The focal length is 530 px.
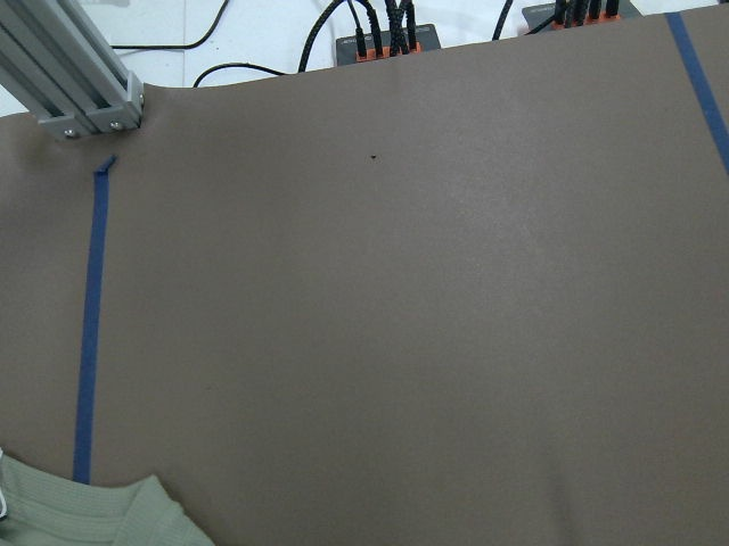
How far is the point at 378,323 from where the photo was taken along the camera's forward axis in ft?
1.003

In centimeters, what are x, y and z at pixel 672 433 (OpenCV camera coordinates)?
(15.7, 8.4, 27.0)

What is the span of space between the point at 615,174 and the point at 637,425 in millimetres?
150

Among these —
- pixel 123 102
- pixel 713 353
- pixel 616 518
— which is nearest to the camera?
pixel 616 518

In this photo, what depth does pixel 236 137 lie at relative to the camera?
0.362 m

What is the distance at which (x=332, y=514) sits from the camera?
0.889 feet

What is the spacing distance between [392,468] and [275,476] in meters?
0.063

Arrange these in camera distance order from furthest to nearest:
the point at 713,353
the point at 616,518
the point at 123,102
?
the point at 123,102
the point at 713,353
the point at 616,518

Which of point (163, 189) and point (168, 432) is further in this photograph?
point (163, 189)

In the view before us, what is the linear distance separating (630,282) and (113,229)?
32.2 cm

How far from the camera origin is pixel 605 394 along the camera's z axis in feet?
0.918

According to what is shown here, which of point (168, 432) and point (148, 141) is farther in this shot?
point (148, 141)

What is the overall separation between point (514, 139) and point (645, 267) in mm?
112

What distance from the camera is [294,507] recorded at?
0.274 m

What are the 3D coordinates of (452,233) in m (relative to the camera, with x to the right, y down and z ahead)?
(0.053, -0.023, 0.321)

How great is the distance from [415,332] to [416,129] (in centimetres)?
13.9

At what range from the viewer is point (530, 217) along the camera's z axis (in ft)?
1.050

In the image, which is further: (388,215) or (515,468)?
(388,215)

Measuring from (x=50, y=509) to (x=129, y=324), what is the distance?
10.7cm

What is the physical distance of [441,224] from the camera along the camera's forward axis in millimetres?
324

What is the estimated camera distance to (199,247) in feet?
1.100

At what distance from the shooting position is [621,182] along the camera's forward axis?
32.2cm

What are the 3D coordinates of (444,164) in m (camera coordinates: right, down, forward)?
(0.051, -0.069, 0.339)
